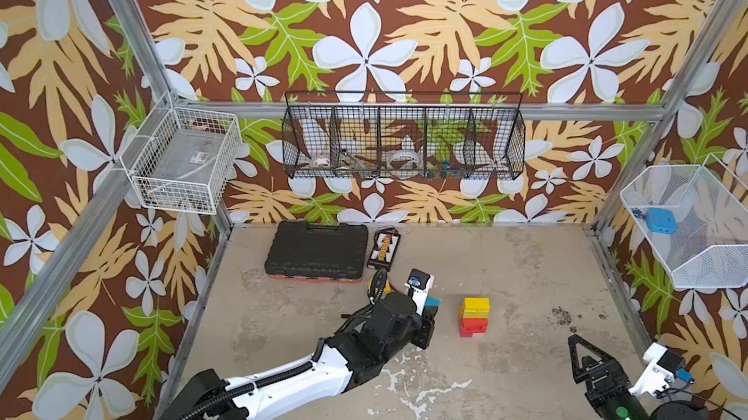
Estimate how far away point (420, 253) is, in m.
1.170
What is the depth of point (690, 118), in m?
0.898
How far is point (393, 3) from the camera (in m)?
0.781
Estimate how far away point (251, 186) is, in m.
1.146
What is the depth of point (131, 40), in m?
0.809
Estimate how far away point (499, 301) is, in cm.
105.9
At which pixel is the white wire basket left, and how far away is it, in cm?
(181, 158), 86.9 cm
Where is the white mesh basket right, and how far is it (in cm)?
(708, 230), 83.0 cm
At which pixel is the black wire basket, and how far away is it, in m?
(380, 134), 0.987 m
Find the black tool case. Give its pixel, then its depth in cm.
(305, 251), 110.5 cm
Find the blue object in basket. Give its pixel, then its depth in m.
(659, 219), 0.878 m
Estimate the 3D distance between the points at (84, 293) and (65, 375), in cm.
13.9
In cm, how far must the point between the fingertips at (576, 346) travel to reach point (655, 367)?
11.6
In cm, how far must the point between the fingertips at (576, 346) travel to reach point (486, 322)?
29.9
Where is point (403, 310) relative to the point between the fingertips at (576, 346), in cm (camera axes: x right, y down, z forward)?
-29.8, -6.7, -4.6
